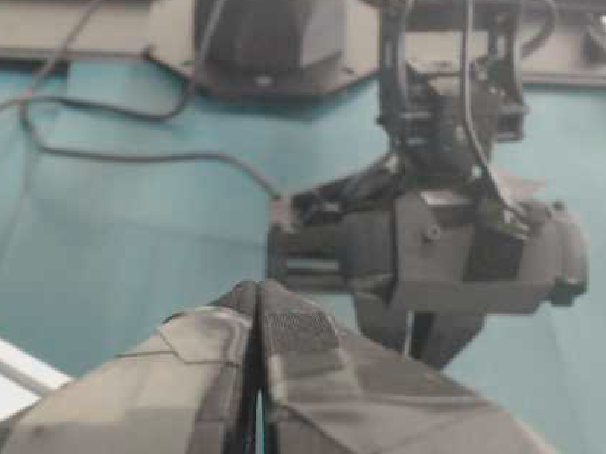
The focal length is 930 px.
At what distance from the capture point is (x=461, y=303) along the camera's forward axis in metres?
0.39

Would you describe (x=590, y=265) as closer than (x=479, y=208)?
No

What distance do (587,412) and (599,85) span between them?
0.37m

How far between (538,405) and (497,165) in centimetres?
23.2

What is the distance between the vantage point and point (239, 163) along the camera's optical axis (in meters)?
0.66

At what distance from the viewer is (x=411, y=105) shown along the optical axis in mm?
392

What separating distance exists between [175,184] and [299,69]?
0.541 feet

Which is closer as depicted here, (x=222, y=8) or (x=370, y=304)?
(x=370, y=304)

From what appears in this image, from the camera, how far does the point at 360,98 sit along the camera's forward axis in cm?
74.6

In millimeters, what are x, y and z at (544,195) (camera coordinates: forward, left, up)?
(658, -169, 22)

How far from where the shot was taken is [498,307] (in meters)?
0.39

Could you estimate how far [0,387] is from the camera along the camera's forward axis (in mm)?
454

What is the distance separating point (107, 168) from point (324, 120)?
0.17m

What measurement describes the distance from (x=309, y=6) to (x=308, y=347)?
0.64 m

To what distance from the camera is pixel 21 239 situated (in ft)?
1.91

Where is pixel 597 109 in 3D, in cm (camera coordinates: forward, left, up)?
(76.0, -23.7, 9.4)

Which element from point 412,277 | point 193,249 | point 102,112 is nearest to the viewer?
point 412,277

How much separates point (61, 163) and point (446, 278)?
36.2cm

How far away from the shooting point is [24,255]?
0.57 metres

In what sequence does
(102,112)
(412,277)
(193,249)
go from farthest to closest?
(102,112) > (193,249) > (412,277)

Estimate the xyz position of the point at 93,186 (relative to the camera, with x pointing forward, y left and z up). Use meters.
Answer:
(0.631, 0.143, 0.027)

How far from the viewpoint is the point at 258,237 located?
1.972ft

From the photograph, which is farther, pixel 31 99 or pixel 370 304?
pixel 31 99
